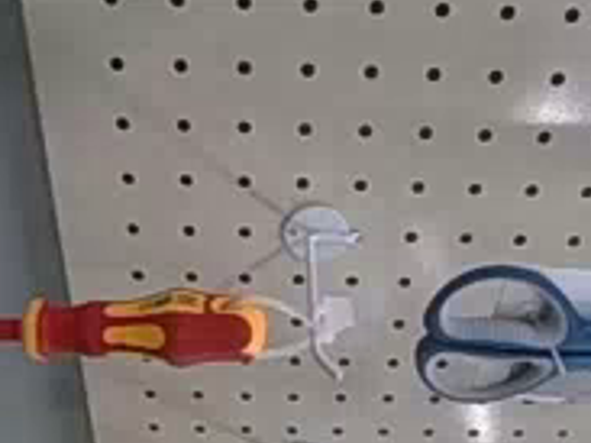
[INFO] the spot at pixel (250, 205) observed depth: 35.9 cm
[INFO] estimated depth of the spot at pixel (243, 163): 34.7 cm
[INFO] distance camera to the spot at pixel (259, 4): 30.9 cm
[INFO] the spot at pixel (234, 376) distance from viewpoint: 41.8 cm
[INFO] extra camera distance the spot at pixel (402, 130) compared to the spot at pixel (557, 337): 4.5 cm
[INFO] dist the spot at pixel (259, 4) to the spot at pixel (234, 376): 21.8 cm
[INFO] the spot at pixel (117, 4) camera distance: 30.9 cm
